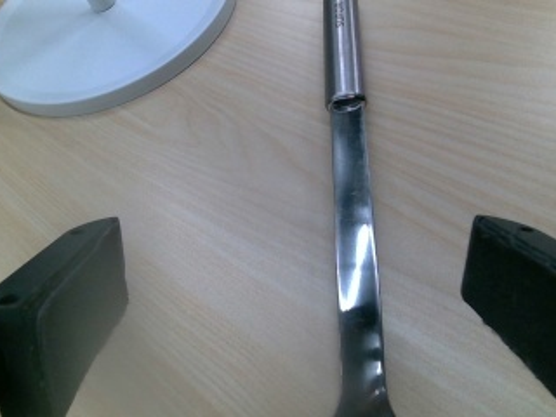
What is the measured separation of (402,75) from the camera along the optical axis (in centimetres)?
21.9

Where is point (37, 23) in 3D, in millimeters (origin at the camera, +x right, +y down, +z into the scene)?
(-192, -148, 289)

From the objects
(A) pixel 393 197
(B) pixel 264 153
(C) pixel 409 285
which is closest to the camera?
(C) pixel 409 285

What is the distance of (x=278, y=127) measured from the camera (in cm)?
21.3

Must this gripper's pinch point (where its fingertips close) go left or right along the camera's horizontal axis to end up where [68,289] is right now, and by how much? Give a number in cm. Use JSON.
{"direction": "left", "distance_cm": 4.1}

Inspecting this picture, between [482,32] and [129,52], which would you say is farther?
[129,52]

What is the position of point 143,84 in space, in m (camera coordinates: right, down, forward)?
(-0.087, -0.080, 0.239)

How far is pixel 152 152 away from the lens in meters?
0.22

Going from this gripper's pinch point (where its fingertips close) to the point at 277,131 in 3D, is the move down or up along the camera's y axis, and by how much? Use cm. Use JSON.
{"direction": "up", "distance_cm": 5.0}

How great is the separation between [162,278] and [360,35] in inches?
7.42

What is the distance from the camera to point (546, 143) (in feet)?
0.61

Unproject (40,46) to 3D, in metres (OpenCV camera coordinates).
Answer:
(-0.179, -0.123, 0.274)

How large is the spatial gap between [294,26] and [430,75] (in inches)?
3.76

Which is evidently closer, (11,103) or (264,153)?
(264,153)

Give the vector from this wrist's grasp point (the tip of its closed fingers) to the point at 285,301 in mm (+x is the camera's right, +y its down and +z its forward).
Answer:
(0, 35, 54)

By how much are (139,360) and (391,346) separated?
108 millimetres

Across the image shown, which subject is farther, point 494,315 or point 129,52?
point 129,52

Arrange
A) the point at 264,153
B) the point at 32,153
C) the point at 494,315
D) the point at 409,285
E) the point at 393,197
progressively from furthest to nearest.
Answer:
the point at 32,153
the point at 264,153
the point at 393,197
the point at 409,285
the point at 494,315

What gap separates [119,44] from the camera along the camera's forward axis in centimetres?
25.7

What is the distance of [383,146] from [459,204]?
47 mm

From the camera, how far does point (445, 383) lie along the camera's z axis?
0.14 m

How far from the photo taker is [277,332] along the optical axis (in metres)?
0.16

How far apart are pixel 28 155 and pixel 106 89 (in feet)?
0.22

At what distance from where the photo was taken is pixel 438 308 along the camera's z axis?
0.16m

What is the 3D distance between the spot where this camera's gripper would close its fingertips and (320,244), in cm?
6.7

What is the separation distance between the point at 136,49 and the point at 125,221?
12.6 centimetres

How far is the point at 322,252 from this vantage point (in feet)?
0.57
